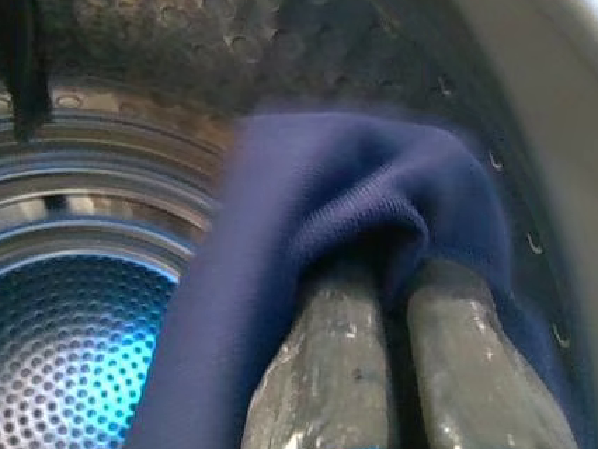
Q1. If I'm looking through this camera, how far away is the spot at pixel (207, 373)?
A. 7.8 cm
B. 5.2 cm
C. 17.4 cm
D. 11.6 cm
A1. A.

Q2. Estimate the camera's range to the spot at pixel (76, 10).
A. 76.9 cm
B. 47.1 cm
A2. B.

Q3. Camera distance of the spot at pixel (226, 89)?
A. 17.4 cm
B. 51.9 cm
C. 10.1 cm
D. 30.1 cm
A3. B.

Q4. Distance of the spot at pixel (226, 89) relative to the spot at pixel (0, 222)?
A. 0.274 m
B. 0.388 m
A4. A.

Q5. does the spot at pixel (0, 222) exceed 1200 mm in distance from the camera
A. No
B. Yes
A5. A.

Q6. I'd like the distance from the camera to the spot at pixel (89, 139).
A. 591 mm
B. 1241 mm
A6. A.

